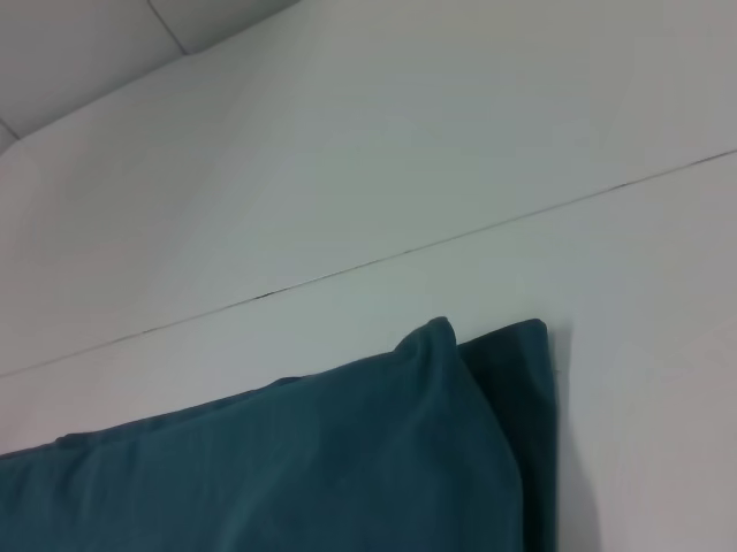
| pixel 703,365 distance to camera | 298 millimeters |
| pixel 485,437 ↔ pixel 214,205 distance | 422 millimeters |
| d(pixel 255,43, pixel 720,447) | 794 millimeters |
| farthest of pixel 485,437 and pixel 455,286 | pixel 455,286 |
